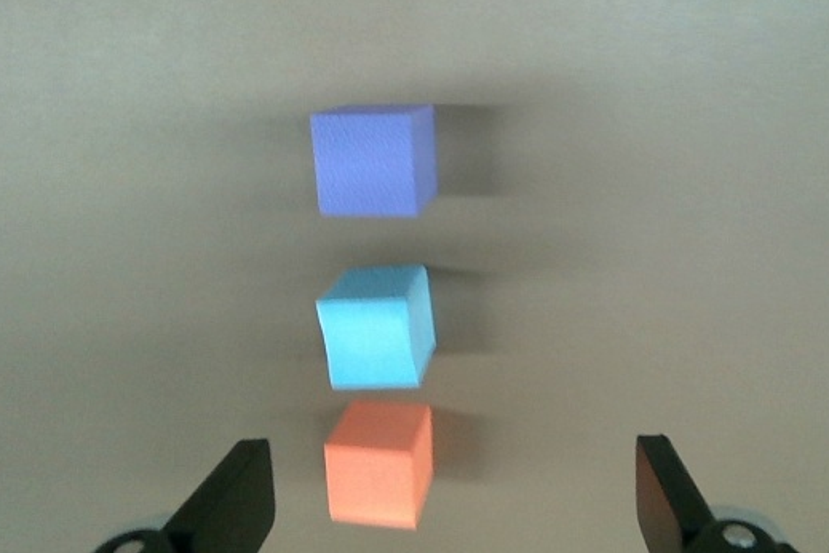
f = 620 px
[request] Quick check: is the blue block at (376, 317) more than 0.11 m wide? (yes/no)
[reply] No.
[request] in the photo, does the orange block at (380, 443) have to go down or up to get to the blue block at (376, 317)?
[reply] Up.
